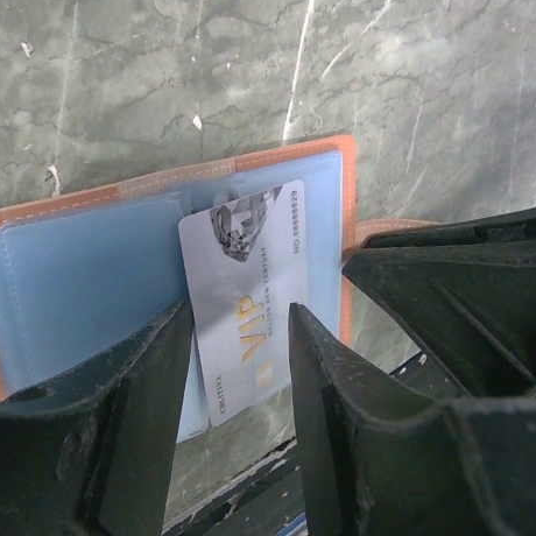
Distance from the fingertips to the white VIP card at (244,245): 2.6 centimeters.
